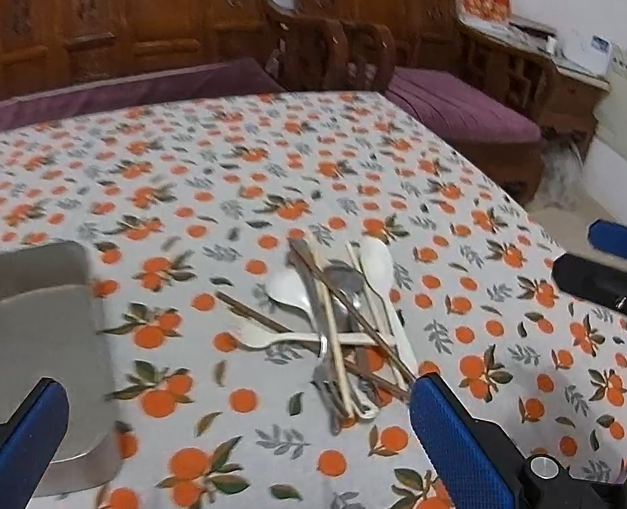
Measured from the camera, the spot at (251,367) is 324 millimeters away.
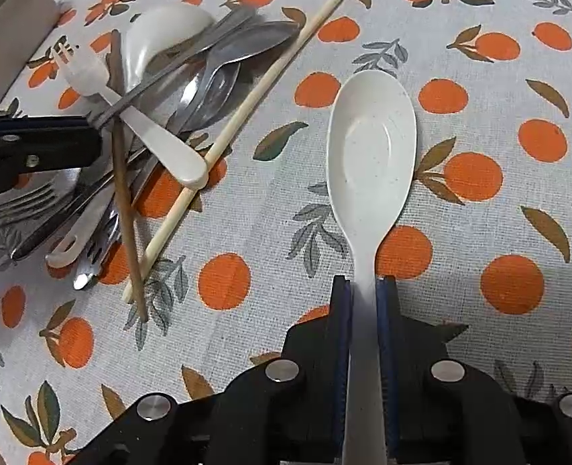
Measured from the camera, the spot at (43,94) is 241 millimeters away.
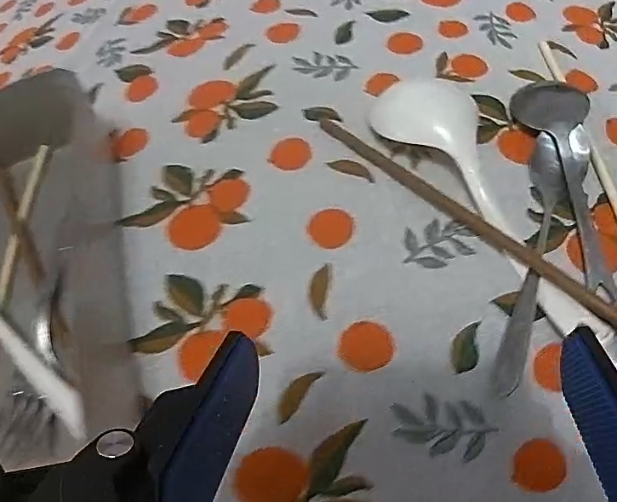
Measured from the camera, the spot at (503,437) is 176 millimeters away.
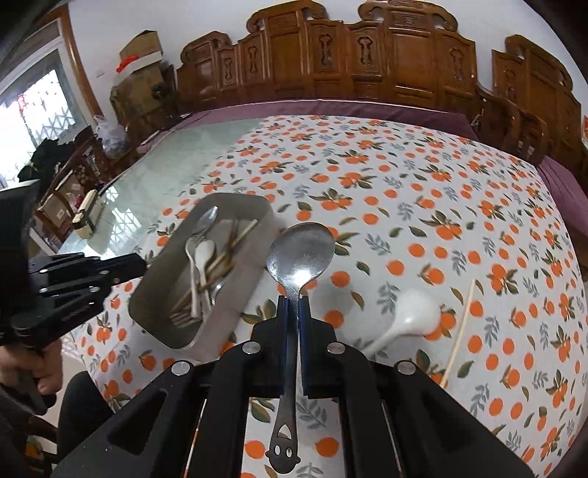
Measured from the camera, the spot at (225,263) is 288 millimeters away.
